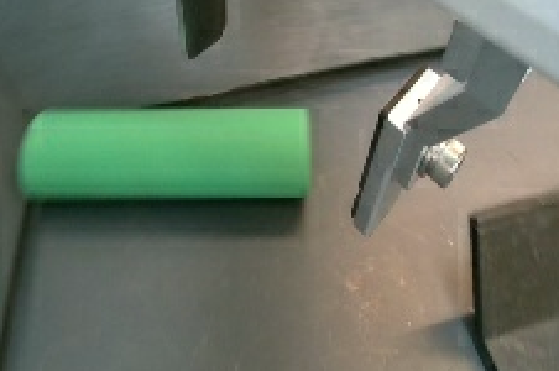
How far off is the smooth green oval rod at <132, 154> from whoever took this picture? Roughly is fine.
Its depth is about 20 centimetres.

